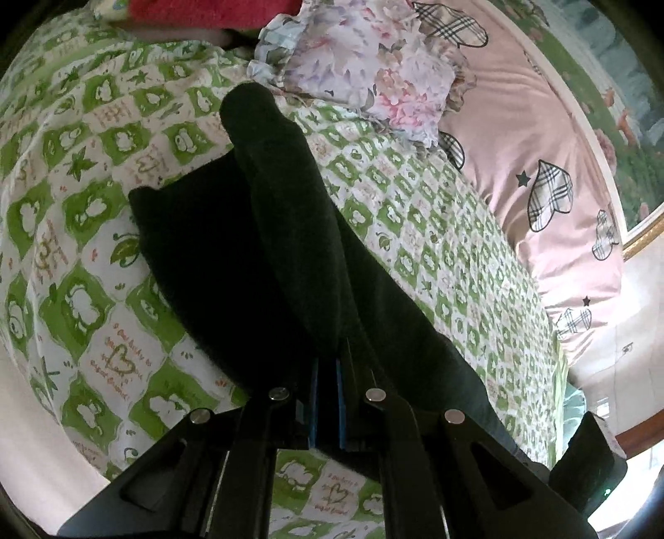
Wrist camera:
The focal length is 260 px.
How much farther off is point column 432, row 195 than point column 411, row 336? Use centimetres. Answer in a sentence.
With point column 411, row 336 set to zero depth, point column 432, row 195 sits at 20.9 cm.
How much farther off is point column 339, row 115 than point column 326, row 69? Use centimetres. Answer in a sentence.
With point column 326, row 69 set to zero depth, point column 339, row 115 sits at 6.7 cm.
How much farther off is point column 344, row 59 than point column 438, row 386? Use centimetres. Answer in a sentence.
With point column 438, row 386 set to zero depth, point column 344, row 59 sits at 7.0 cm.
